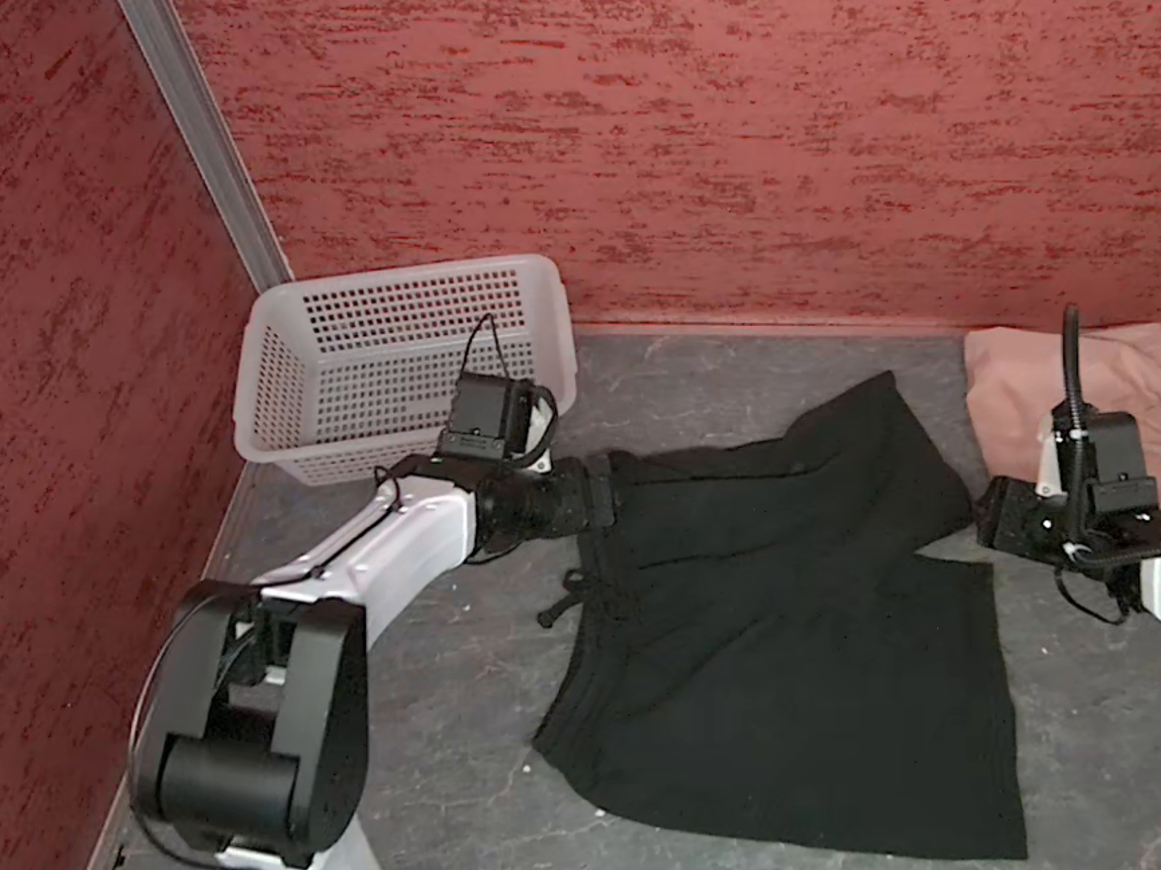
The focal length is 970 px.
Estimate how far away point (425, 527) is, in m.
0.623
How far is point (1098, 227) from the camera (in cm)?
114.5
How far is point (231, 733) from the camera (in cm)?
48.6
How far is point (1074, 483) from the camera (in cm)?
75.9
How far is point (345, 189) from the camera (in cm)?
110.7
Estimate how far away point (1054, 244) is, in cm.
116.4
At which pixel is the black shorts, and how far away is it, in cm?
(780, 632), 94.5 cm
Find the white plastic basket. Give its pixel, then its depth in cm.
(343, 373), 118.4 cm
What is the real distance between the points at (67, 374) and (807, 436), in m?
0.721
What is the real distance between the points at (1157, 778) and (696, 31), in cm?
82.7
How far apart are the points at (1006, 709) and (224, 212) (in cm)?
98.5
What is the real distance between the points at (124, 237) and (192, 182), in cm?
15.2
